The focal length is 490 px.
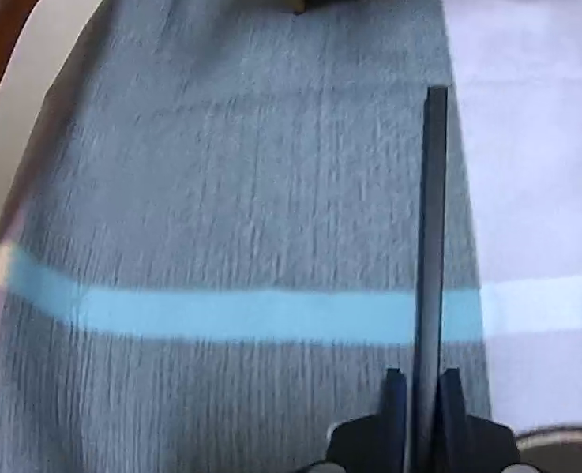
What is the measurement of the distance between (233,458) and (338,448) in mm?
60

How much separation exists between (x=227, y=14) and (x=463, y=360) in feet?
0.59

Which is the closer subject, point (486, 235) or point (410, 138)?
point (486, 235)

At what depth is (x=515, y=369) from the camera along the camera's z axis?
0.12 m

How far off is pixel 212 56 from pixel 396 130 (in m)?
0.09

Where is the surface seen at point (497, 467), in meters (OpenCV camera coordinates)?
(0.034, 0.040, 0.070)

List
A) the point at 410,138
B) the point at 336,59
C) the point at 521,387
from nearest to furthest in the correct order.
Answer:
the point at 521,387 → the point at 410,138 → the point at 336,59

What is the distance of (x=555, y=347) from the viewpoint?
120 millimetres

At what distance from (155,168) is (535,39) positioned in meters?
0.16

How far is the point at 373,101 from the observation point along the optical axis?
17.0 cm

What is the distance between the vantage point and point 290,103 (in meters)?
0.18

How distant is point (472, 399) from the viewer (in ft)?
0.40

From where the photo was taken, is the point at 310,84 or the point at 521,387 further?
the point at 310,84

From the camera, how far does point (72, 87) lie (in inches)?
7.50

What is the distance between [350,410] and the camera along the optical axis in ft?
0.42

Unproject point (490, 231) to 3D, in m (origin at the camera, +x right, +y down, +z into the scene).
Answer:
(0.061, -0.002, 0.140)

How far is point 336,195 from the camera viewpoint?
0.16 m

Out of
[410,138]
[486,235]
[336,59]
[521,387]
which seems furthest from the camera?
[336,59]

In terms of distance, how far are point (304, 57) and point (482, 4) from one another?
0.267ft

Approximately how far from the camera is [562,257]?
130mm

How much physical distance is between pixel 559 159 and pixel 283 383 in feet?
0.38

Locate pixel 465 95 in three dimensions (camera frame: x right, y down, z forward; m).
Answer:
(0.062, -0.053, 0.164)

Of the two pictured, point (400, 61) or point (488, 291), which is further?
point (400, 61)
